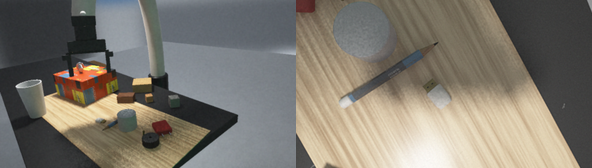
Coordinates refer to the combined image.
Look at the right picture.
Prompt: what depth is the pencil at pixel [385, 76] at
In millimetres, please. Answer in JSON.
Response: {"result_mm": 257}

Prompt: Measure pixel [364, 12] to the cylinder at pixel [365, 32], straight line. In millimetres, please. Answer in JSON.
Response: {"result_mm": 18}

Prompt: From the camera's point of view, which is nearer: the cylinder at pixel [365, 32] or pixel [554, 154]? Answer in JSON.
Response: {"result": "cylinder at pixel [365, 32]"}

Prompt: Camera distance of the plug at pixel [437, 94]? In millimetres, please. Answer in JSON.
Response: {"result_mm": 260}

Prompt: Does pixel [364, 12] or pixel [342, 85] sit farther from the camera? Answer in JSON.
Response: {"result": "pixel [342, 85]"}

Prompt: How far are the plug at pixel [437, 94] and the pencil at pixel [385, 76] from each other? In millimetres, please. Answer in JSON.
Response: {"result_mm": 58}

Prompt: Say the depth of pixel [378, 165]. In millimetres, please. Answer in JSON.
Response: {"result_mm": 264}

